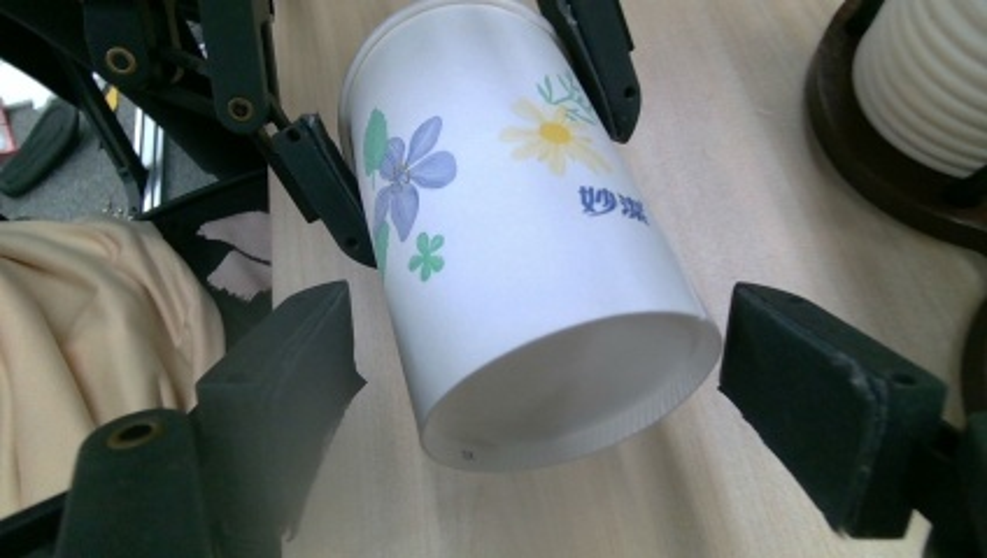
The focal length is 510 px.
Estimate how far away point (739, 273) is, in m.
0.16
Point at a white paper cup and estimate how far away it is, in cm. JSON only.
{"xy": [557, 331], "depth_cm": 6.9}
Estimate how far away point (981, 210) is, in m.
0.14
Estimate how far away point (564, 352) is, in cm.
7.5
